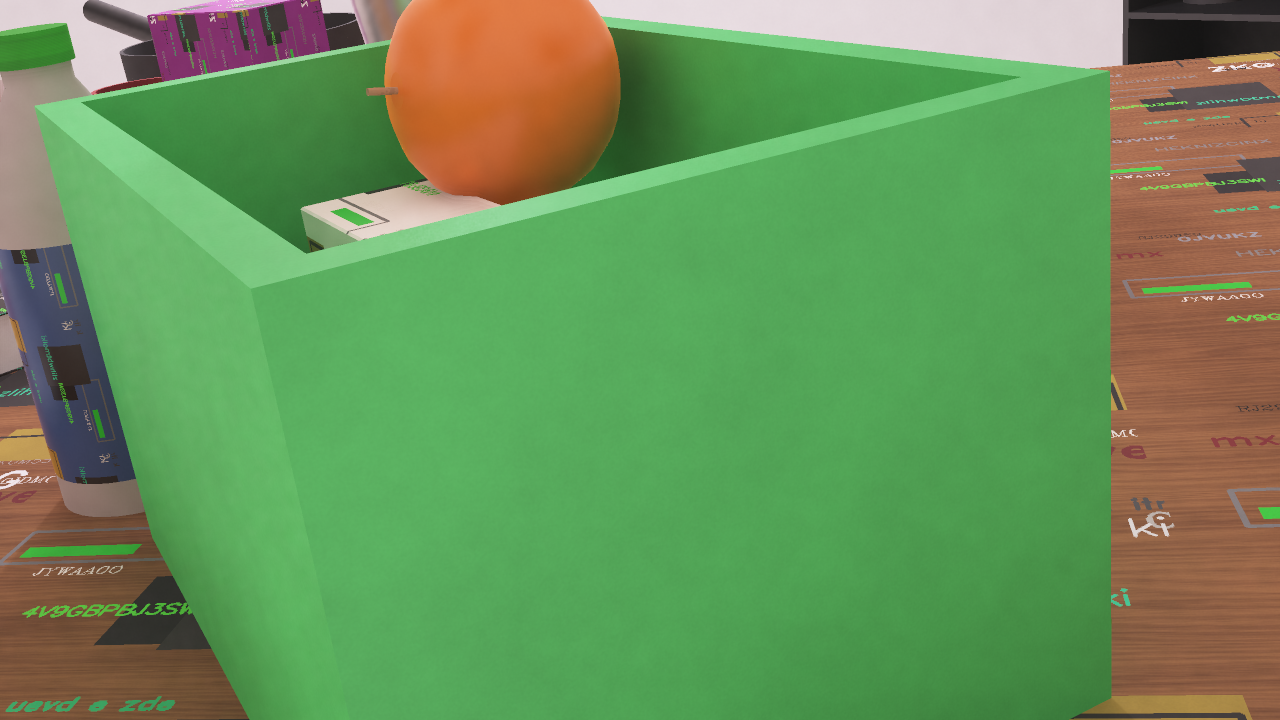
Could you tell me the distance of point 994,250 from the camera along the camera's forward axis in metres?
0.318

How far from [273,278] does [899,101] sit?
19.0cm

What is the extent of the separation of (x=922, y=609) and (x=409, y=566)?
13.3 centimetres

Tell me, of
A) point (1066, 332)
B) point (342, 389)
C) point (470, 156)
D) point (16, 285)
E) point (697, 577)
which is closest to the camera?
point (342, 389)

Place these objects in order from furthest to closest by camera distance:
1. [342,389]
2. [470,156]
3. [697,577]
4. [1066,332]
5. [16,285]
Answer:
[16,285] > [470,156] > [1066,332] > [697,577] > [342,389]

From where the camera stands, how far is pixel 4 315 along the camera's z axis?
0.758 metres

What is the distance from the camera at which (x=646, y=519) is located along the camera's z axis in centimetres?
29.0

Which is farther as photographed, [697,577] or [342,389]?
[697,577]

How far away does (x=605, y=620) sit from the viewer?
0.956ft

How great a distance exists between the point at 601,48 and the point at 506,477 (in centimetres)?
22.5

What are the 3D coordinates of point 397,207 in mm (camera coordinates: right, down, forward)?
(-81, -51, 469)

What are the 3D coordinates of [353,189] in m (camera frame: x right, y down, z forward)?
(-0.110, -0.065, 0.538)

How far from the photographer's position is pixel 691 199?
10.84 inches

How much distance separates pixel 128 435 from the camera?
0.517 meters

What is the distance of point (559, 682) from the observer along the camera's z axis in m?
0.290

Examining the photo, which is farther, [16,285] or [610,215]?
[16,285]

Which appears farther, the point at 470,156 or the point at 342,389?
the point at 470,156

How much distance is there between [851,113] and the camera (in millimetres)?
388

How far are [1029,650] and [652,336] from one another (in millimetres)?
149

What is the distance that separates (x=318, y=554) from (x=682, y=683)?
91mm

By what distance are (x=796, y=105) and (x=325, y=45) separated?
565 mm

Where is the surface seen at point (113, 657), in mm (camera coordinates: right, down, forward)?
(-175, 99, 465)

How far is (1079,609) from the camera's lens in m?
0.365
